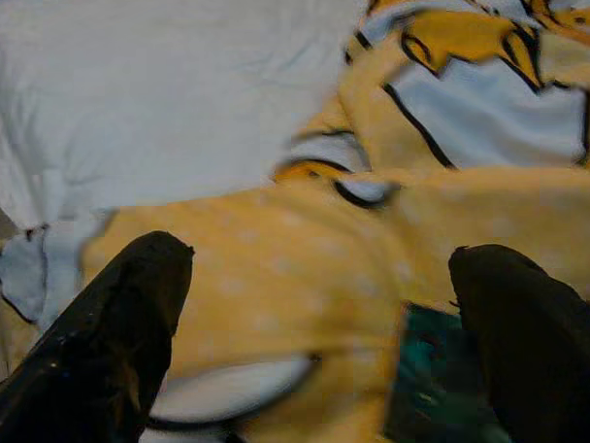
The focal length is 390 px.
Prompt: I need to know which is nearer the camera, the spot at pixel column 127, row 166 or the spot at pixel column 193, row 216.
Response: The spot at pixel column 193, row 216.

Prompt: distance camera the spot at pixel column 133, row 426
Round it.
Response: 7 centimetres.

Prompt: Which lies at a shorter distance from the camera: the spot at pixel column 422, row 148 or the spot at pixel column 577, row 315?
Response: The spot at pixel column 577, row 315.

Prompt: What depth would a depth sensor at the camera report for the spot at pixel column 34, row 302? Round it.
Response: 27 centimetres.

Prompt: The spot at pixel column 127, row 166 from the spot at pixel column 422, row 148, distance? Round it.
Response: 26 centimetres.

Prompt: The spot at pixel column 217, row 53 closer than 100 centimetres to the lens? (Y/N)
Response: Y.

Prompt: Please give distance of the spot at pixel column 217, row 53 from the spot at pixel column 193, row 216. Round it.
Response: 35 centimetres.

